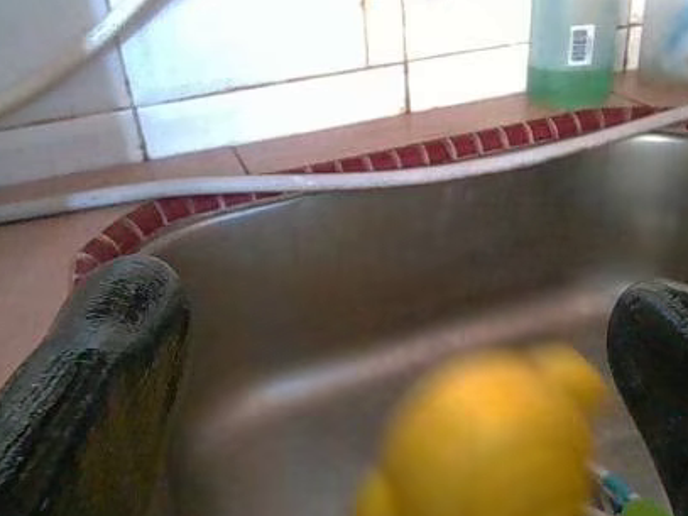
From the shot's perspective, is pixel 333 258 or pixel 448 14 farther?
pixel 448 14

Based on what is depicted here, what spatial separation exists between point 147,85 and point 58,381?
0.405 m

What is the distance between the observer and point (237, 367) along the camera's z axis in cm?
43.2

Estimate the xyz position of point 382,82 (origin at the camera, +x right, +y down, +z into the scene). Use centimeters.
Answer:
(2.8, -12.6, 49.5)

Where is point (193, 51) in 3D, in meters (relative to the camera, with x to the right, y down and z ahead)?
(-0.096, -0.132, 0.443)

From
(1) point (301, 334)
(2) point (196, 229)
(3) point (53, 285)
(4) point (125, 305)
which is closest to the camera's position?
(4) point (125, 305)

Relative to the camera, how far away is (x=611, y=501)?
1.217 ft

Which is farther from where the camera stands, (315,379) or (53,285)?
(315,379)

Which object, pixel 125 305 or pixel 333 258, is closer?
pixel 125 305

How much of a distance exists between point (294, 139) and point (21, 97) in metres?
0.172

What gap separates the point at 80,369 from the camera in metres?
0.071

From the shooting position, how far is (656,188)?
46.7 centimetres

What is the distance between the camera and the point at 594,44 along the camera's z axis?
0.466m

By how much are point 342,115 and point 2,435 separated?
448 millimetres

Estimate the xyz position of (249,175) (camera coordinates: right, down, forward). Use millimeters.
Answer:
(-56, -49, 408)

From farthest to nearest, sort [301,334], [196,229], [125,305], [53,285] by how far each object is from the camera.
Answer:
[301,334], [196,229], [53,285], [125,305]

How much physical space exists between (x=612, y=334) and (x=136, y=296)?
7.0 centimetres

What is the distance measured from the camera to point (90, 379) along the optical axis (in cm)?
7.0

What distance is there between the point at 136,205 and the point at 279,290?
0.099m

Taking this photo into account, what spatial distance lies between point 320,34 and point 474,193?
150mm

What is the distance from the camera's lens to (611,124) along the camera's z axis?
477mm

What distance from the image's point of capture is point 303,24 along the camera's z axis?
1.506ft

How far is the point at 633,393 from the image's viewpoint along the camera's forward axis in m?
0.096
